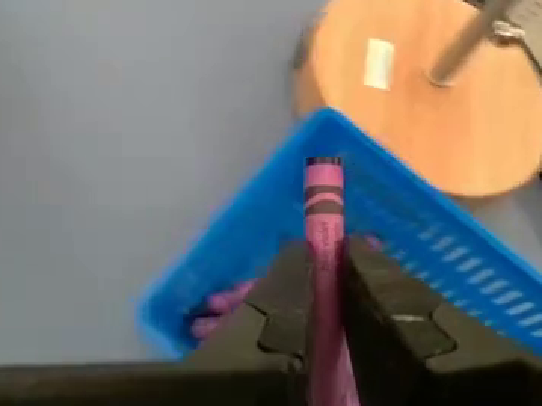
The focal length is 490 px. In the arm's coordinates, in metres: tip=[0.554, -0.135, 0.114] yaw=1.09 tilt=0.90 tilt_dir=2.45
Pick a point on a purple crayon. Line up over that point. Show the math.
Purple crayon: at (323, 224)
Going straight down, the gripper lands at: (236, 357)
Offset right in the image ≈ -0.004 m
Offset up in the image ≈ 0.006 m
Image right, in the arm's axes = (cos(yaw), sin(yaw)) = (cos(1.09), sin(1.09)) = (0.462, 0.887)
Image up, in the arm's axes = (-sin(yaw), cos(yaw)) = (-0.887, 0.462)
Move = offset right × image right + offset up × image up = -0.004 × (0.462, 0.887) + 0.006 × (-0.887, 0.462) = (-0.007, -0.001) m
New position = tip + move = (0.554, -0.135) + (-0.007, -0.001) = (0.547, -0.136) m
Length of the move = √((-0.007)² + (-0.001)²) = 0.007 m
Lined up before moving (within 0.02 m)? 0.007 < 0.02, so yes
